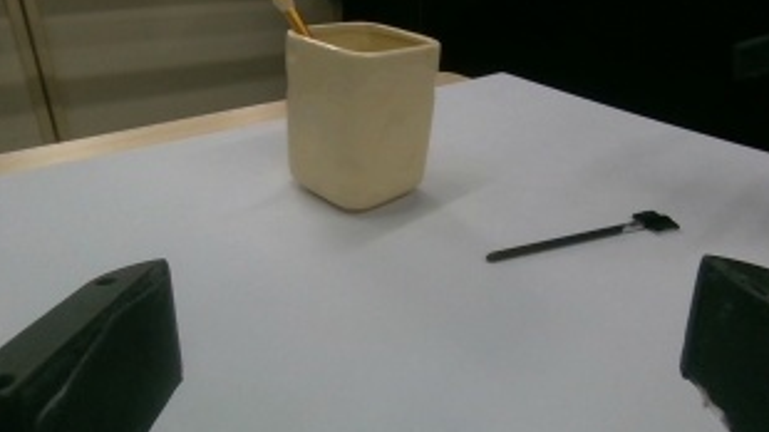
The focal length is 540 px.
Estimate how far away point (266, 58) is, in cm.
169.5
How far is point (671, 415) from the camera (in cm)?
24.3
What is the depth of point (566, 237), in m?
0.368
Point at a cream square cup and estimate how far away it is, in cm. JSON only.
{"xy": [363, 68], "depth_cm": 31.8}
